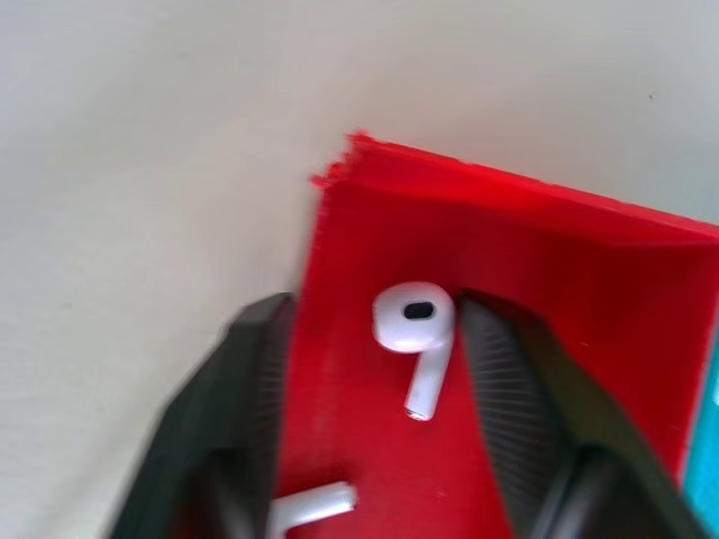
Quick one: depth of the spot at pixel (289,319) in inches?
Roughly 3.8 inches from the viewpoint.
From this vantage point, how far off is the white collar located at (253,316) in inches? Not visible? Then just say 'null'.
null
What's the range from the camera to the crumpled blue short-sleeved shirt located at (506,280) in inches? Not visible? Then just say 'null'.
null
Point to any earbuds, then give the depth in inches. Not visible? Then just say 'null'.
(417,327), 3.8 inches
Tell me the distance from the viewpoint to the spot at pixel (328,362). I need it in inches.
Depth: 4.2 inches.
